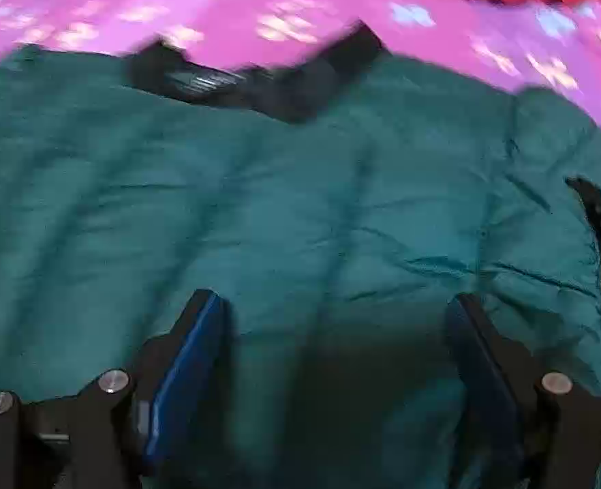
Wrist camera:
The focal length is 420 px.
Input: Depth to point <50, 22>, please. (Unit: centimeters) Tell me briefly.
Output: Estimated at 37.2 cm.
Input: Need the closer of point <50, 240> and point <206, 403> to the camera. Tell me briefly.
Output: That would be point <206, 403>.
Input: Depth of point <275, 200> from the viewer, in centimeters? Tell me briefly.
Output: Approximately 15.3 cm.
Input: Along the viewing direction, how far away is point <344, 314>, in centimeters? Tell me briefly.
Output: The depth is 13.2 cm.
